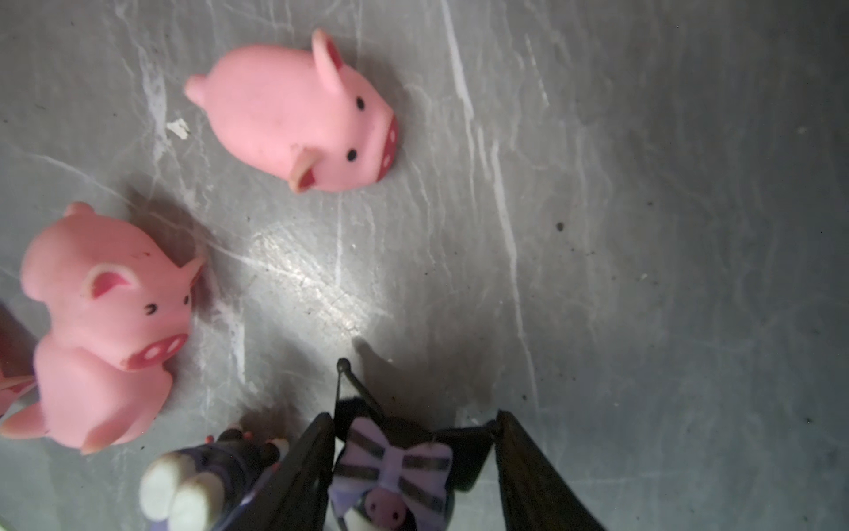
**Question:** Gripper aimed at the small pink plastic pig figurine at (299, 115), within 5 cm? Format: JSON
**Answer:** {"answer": false}

